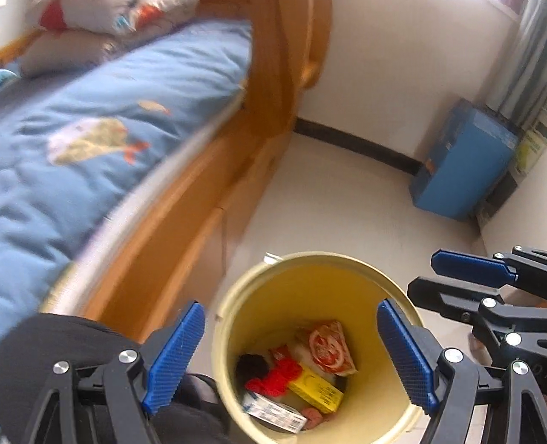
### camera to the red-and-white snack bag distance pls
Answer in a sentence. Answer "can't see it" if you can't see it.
The distance from the camera to the red-and-white snack bag is 46.0 centimetres.

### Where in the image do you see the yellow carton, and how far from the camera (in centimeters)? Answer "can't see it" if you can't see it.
<317, 391>, 41.6 centimetres

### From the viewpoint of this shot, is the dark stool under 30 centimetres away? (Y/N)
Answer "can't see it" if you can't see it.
can't see it

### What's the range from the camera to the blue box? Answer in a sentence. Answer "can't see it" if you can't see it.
The distance from the camera to the blue box is 75.4 centimetres.

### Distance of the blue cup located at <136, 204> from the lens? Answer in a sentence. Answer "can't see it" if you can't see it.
can't see it

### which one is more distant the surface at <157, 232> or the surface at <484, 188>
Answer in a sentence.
Ranking the surface at <157, 232> and the surface at <484, 188> by depth, the farther comes out as the surface at <484, 188>.

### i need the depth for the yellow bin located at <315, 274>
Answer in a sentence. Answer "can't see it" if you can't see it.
From where the picture was taken, the yellow bin located at <315, 274> is about 37.7 centimetres away.

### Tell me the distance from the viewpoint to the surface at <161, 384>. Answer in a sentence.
From the viewpoint of this photo, the surface at <161, 384> is 6.6 centimetres away.

